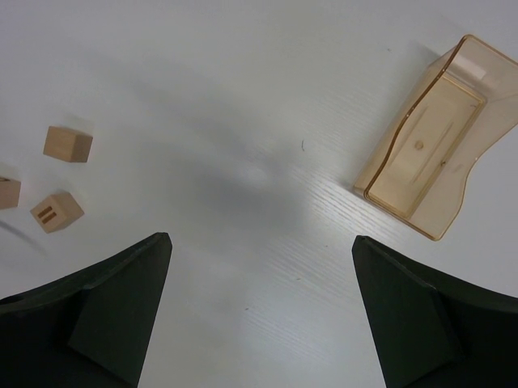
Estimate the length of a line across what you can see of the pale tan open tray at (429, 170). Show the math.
Actual size ~ 18.5 cm
Edges: (394, 216), (500, 52)
Size in the image = sqrt((500 - 394)**2 + (216 - 52)**2) = 195 px
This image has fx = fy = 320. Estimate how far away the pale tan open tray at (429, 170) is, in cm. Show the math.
Distance = focal length * actual size / size in the image = 320 * 18.5 / 195 = 30.4 cm
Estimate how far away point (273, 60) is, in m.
0.33
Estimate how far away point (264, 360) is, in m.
0.36
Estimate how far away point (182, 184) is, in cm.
34.5
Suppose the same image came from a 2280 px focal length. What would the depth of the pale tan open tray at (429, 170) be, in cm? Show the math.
Distance = focal length * actual size / size in the image = 2280 * 18.5 / 195 = 216.3 cm
